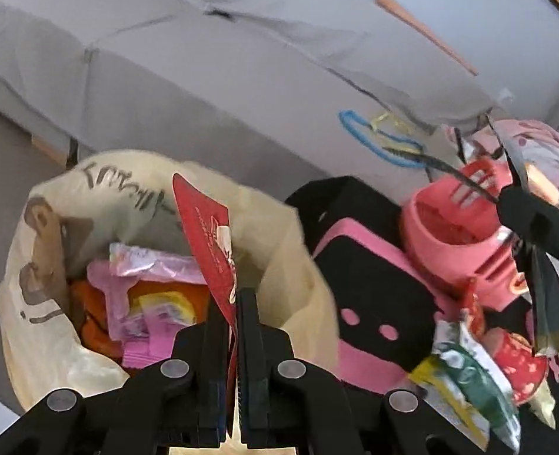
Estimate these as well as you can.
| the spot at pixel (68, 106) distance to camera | 711 mm |
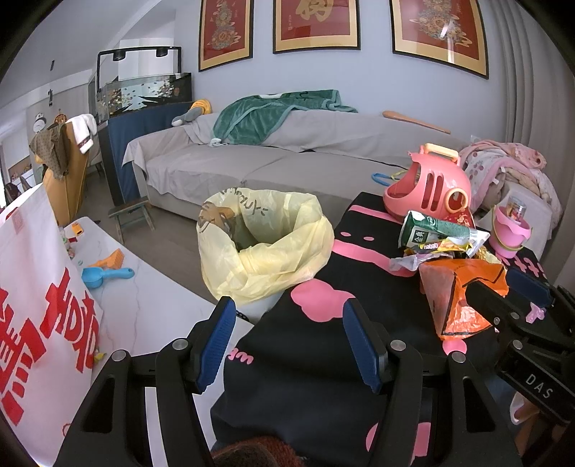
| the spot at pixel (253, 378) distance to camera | 187 mm |
